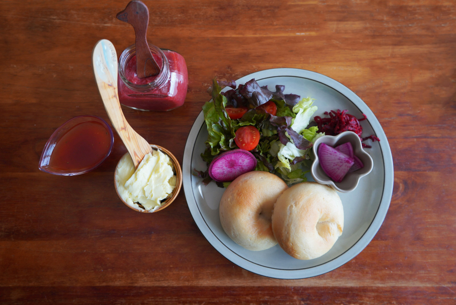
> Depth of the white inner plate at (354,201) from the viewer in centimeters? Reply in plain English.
Around 37.5 cm.
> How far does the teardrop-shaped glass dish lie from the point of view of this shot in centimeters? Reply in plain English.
Roughly 37.2 cm from the viewpoint.
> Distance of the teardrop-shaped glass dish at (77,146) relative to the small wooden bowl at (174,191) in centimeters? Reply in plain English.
Roughly 14.0 cm in a straight line.
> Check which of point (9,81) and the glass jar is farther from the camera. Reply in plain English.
I'd go with point (9,81).
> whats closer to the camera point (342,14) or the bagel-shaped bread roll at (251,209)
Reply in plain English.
Looks like the bagel-shaped bread roll at (251,209).
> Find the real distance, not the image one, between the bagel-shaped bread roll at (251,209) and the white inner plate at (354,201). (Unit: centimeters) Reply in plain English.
They're about 14.6 cm apart.
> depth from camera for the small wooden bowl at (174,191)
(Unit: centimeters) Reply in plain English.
That's 35.0 cm.
